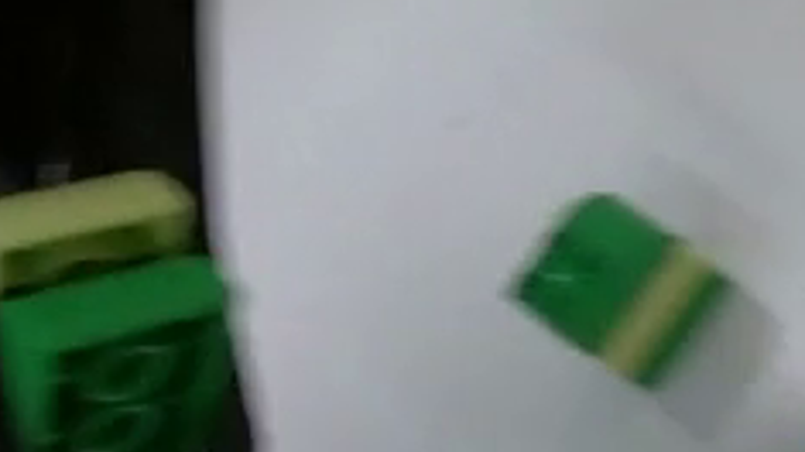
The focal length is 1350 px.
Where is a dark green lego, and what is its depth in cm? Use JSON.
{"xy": [111, 357], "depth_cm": 19.9}
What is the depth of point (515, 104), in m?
0.54
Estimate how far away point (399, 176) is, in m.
0.56
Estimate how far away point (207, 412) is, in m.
0.22
